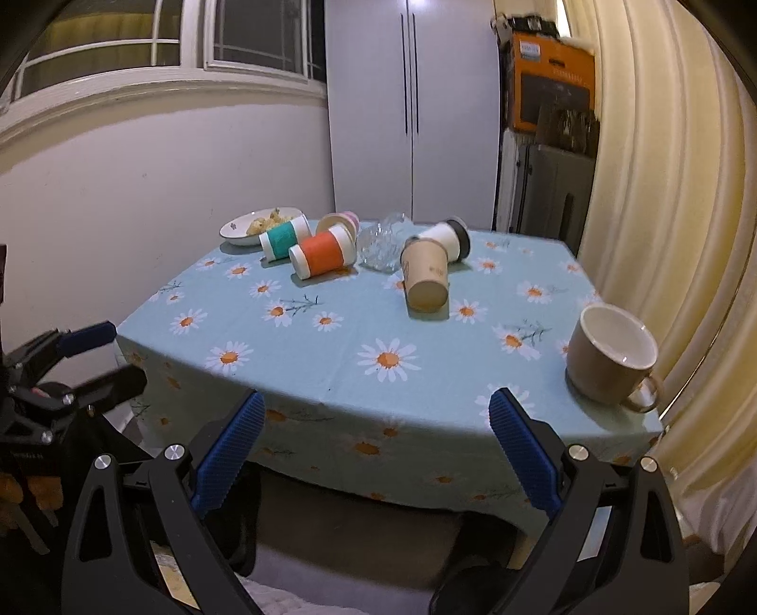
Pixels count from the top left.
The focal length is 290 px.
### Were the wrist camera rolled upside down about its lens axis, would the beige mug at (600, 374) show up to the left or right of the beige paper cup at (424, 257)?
left

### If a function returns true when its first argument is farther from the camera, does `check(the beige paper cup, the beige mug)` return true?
yes

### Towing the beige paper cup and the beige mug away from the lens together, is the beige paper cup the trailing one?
no

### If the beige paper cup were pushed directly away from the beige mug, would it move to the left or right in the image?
left

